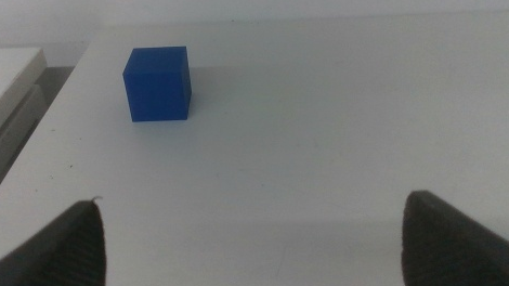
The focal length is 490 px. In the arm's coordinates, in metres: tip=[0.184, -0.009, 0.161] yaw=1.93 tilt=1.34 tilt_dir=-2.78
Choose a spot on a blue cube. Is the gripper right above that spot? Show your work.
Blue cube: pixel (157, 83)
Where the gripper would land: below the picture
Gap right in the picture: about -0.071 m
Gap up in the picture: about 0.270 m
Picture right, in the arm's axes = (cos(yaw), sin(yaw)) = (cos(1.93), sin(1.93)) = (-0.352, 0.936)
Picture up, in the arm's axes = (-sin(yaw), cos(yaw)) = (-0.936, -0.352)
Move = gap right * picture right + gap up * picture up = -0.071 * (-0.352, 0.936) + 0.270 * (-0.936, -0.352) = (-0.228, -0.161) m
Goal = tip + move = (0.184, -0.009) + (-0.228, -0.161) = (-0.044, -0.170) m
Length of the move = sqrt((-0.228)^2 + (-0.161)^2) = 0.279 m
Lined up (within 0.02 m)? 0.279 >= 0.02, so no
